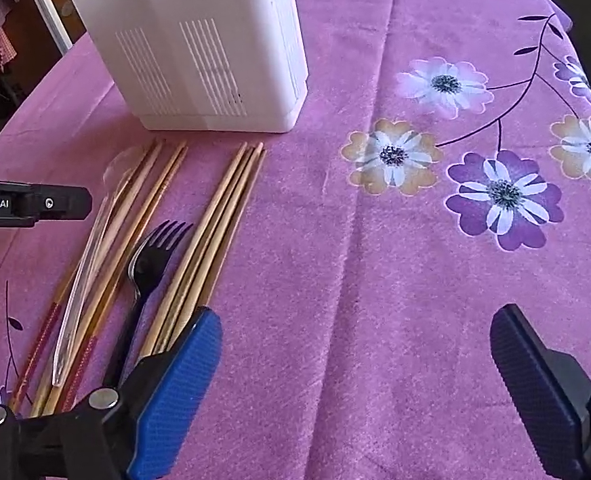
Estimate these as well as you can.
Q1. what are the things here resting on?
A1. they're lying on a purple tablecloth with a flower print.

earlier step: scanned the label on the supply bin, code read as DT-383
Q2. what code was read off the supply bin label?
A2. DT-383

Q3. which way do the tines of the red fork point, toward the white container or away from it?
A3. toward it, but the fork is black

Q4. distance from camera to the chopsticks near x=212, y=235 (cm)? Round it. Number only.
A4. 25

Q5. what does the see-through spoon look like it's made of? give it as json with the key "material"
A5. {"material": "clear plastic"}

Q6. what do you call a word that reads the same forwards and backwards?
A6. it's called a palindrome.

